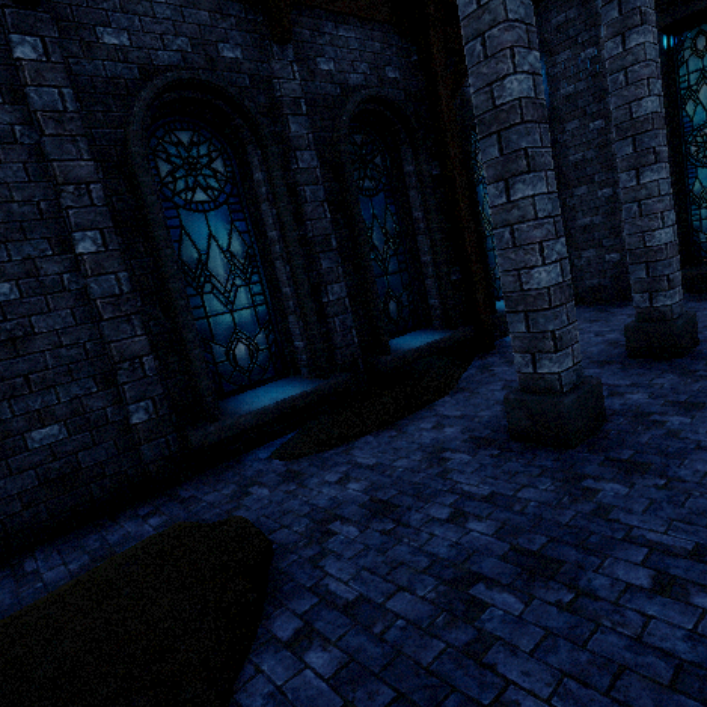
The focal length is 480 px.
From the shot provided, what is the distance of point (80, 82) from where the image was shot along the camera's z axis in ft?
17.6

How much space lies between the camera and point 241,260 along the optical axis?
6.93 meters

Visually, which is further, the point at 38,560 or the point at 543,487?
the point at 38,560

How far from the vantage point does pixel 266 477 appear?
5.53 m

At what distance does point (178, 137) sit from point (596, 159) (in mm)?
9220

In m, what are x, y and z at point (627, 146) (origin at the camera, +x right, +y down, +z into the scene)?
(3.58, -2.69, 6.14)

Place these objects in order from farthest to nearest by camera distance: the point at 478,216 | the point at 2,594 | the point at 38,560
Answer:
the point at 478,216 → the point at 38,560 → the point at 2,594

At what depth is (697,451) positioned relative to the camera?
390cm

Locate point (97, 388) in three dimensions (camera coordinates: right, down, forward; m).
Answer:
(-2.80, 0.38, 5.44)

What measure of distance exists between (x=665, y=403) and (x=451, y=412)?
2.41 meters

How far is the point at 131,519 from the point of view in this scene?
5.23m

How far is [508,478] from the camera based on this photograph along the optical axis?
419 cm

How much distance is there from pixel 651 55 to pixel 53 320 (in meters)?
7.62

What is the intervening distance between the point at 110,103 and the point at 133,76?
46cm

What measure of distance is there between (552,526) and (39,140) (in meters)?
6.03

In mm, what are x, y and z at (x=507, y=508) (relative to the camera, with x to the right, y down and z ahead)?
(1215, 1222, 3734)

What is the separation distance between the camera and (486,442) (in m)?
5.07

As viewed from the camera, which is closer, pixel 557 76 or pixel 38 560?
pixel 38 560

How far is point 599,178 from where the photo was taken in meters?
11.0

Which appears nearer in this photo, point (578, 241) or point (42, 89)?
point (42, 89)

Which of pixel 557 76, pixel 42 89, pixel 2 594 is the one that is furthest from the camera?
pixel 557 76

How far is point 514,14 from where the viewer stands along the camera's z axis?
398 cm

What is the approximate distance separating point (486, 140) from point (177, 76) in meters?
3.75
